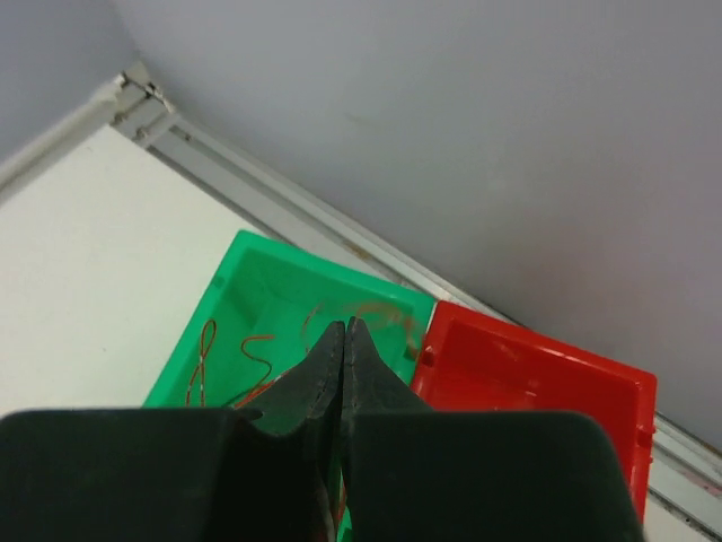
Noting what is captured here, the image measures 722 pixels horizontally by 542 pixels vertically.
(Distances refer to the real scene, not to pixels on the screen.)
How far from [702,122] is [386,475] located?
0.694 feet

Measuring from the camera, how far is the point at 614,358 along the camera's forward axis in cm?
32.7

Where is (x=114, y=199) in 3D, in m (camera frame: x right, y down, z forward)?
(-0.201, -0.060, 0.358)

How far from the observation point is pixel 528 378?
0.893 feet

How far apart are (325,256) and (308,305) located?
63 mm

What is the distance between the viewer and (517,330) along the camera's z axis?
23.8 centimetres

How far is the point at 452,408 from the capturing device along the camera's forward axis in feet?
0.956

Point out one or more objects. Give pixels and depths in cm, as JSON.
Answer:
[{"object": "green bin", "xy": [260, 282], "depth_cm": 28.9}, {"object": "red bin", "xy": [530, 373], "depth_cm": 26.2}]

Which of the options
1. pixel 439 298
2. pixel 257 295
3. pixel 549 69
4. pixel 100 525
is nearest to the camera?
pixel 100 525

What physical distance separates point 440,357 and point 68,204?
31.9 centimetres

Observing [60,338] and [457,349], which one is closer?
[457,349]

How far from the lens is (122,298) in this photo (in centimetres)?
32.3

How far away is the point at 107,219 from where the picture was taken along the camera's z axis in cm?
35.0

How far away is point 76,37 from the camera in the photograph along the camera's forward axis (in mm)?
368

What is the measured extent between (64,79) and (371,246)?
0.987ft

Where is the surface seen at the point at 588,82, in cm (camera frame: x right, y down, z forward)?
(9.8, -8.3, 19.1)

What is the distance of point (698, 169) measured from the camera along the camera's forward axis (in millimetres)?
191

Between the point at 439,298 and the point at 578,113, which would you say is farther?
the point at 439,298
